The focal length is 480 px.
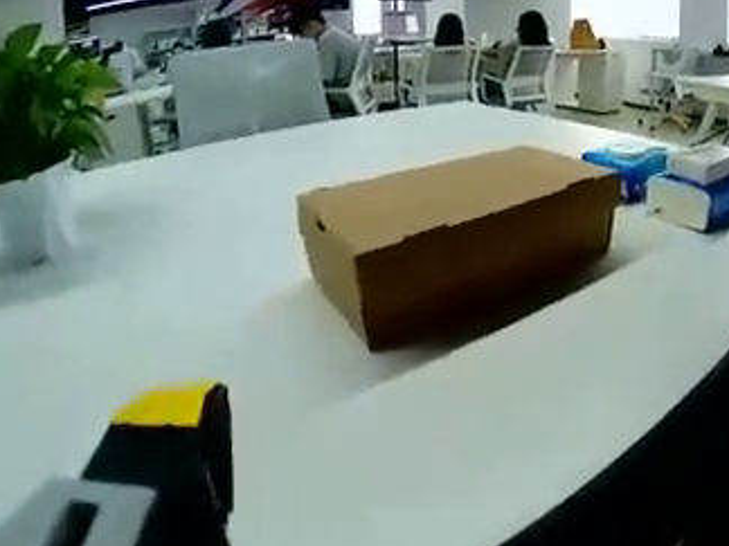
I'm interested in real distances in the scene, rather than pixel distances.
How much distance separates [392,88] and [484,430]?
3972 millimetres

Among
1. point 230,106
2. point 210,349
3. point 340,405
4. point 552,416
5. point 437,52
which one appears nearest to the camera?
point 552,416

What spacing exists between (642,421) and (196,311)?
0.41 m

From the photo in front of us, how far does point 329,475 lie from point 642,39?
201.40 inches

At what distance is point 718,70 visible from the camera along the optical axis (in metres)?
3.03

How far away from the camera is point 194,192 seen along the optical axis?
825 mm

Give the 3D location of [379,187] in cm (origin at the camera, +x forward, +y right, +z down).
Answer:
(47.1, 1.4, -8.5)

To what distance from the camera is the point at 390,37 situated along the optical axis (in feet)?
11.42

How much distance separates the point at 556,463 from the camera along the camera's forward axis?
26.0cm

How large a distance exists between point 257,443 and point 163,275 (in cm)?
30.8

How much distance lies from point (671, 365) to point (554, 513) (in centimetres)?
16.3

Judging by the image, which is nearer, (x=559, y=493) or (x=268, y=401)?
(x=559, y=493)

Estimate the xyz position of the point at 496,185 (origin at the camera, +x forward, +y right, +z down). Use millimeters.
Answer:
(440, 127, -84)

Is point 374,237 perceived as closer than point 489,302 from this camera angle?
Yes

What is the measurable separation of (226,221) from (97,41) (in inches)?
241.71

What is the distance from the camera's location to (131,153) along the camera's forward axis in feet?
9.90

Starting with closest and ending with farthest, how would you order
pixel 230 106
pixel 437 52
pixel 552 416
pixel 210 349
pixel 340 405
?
pixel 552 416 < pixel 340 405 < pixel 210 349 < pixel 230 106 < pixel 437 52

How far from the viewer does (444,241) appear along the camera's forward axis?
1.238 feet

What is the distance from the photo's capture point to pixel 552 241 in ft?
1.41

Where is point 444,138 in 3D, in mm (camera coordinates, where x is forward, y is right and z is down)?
(997, 172, -295)

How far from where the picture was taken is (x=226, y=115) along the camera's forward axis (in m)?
1.26

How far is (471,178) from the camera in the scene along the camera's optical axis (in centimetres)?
46.3

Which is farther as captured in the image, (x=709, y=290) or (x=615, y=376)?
(x=709, y=290)
